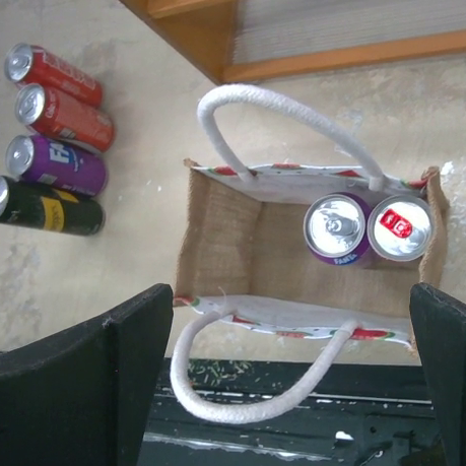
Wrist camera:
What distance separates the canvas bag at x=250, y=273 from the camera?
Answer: ~474 millimeters
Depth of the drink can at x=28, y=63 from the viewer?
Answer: ~504 millimeters
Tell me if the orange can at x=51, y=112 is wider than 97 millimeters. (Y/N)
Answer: N
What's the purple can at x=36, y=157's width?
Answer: ~57 millimeters
